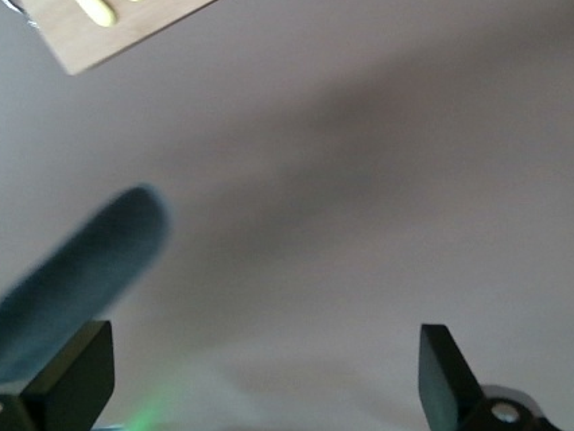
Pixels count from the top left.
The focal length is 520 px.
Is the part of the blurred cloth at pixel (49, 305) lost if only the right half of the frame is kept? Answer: yes
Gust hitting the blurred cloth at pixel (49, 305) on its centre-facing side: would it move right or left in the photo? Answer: left
